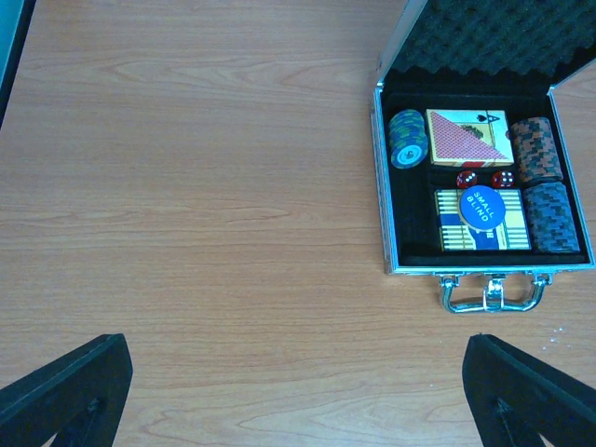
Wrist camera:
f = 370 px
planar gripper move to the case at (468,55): 0.18 m right; 0.07 m up
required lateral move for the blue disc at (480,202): Right
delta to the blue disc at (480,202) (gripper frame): 0.19 m right; 0.06 m down; 0.27 m forward
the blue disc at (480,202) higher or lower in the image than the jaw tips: Higher
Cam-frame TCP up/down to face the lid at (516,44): Up
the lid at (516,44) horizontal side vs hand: Right
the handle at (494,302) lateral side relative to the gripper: Right
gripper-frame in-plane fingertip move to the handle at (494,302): 0.20 m right; 0.15 m down
